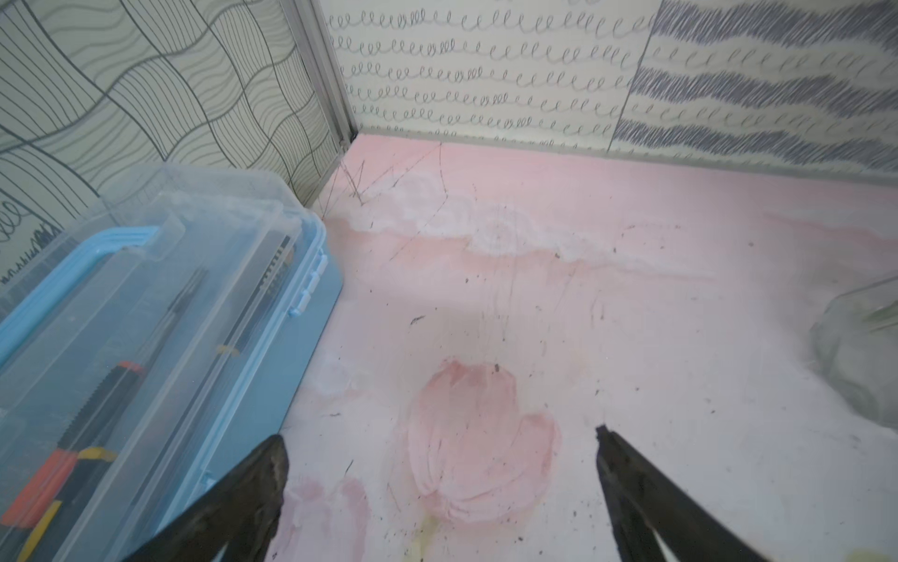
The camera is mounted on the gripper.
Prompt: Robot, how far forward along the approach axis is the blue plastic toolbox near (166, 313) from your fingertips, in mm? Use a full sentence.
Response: Along where the gripper points, the separation between its tips and the blue plastic toolbox near (166, 313) is 109 mm.

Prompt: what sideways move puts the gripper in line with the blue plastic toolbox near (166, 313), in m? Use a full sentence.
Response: Lining my fingers up with the blue plastic toolbox near (166, 313) takes a sideways move of 0.179 m left.

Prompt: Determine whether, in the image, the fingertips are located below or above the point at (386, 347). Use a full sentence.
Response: The fingertips appear below the point at (386, 347) in the image.

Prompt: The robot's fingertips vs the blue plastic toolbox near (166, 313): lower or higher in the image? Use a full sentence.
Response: The robot's fingertips are lower in the image.

